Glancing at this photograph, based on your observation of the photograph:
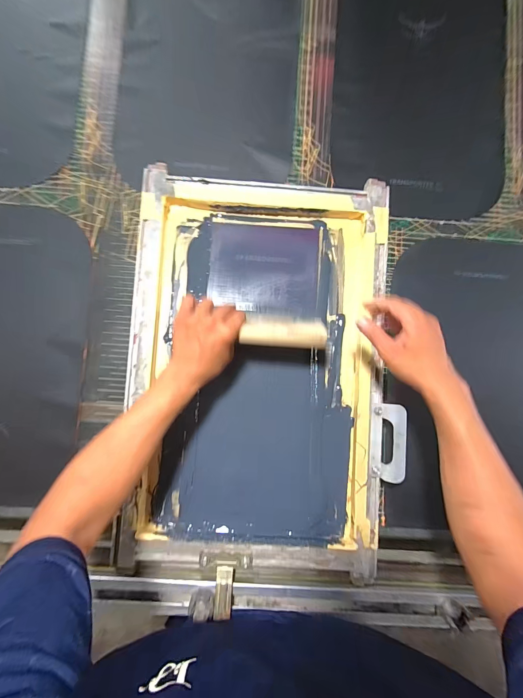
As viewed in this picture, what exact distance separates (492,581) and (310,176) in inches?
24.86

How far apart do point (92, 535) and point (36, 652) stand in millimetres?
121

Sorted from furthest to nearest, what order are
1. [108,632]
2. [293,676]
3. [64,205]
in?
[64,205], [108,632], [293,676]

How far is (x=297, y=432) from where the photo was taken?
0.529 meters

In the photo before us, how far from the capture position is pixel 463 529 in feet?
1.090

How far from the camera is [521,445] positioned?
0.617m

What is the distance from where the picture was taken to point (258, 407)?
1.769 ft

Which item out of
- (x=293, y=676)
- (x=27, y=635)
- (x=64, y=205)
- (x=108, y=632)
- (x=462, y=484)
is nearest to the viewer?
(x=27, y=635)

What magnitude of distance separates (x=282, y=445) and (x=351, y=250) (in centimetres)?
36.6

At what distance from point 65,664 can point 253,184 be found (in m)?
0.621

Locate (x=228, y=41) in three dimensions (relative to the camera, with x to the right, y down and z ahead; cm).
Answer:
(-6.6, -59.8, 63.7)

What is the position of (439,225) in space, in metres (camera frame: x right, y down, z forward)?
(0.326, -0.225, 0.586)

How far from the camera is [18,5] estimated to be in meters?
0.625

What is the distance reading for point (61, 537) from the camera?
280 millimetres

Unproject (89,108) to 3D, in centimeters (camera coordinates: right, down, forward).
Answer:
(-31.3, -43.5, 58.0)

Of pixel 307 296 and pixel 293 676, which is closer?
pixel 293 676

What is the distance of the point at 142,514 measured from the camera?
0.492m

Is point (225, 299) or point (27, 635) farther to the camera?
point (225, 299)

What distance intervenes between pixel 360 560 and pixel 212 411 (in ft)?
1.115

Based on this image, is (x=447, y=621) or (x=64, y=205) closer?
(x=447, y=621)

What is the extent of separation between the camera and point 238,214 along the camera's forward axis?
565mm

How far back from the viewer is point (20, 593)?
218mm

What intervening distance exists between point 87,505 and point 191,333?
0.735 ft
